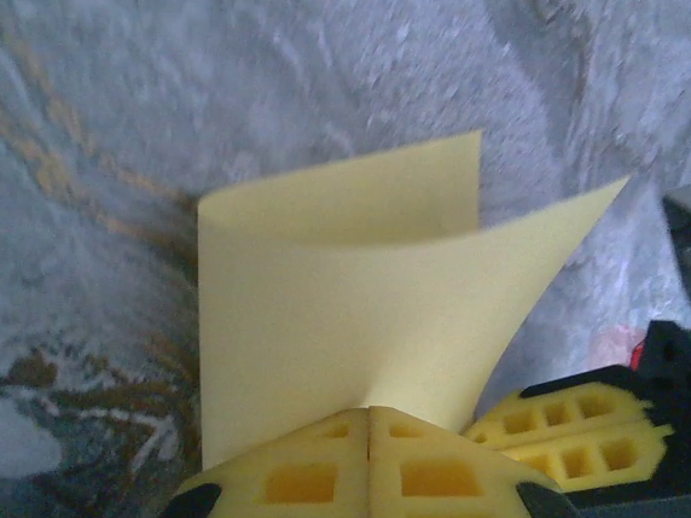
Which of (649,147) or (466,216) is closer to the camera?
(466,216)

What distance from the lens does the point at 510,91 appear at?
13.7cm

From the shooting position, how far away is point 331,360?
9.5 cm

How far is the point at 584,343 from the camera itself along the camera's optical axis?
0.245m

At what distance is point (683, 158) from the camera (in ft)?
1.114

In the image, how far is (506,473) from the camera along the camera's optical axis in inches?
2.51

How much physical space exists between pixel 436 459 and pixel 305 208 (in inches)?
1.96

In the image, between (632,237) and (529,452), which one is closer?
(529,452)

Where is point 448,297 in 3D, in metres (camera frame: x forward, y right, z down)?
(0.127, 0.028, 0.010)

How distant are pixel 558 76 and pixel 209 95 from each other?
133mm

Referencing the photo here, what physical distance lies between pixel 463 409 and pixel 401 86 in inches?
4.07

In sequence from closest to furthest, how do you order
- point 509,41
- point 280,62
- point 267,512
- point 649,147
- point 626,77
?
point 267,512
point 280,62
point 509,41
point 626,77
point 649,147

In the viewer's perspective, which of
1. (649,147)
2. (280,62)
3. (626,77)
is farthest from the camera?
(649,147)

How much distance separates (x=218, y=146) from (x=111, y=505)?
0.058 metres

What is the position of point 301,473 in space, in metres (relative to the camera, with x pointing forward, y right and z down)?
(0.071, -0.007, 0.032)

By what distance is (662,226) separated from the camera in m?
0.332

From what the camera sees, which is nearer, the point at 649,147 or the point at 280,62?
the point at 280,62

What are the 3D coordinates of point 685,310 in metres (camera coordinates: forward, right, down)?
(0.511, 0.378, 0.058)

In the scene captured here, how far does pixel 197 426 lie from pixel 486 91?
10.9 cm

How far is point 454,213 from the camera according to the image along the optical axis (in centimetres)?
12.9

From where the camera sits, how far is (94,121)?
2.44 inches

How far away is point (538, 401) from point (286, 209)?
11.8cm

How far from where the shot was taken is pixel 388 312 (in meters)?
0.106
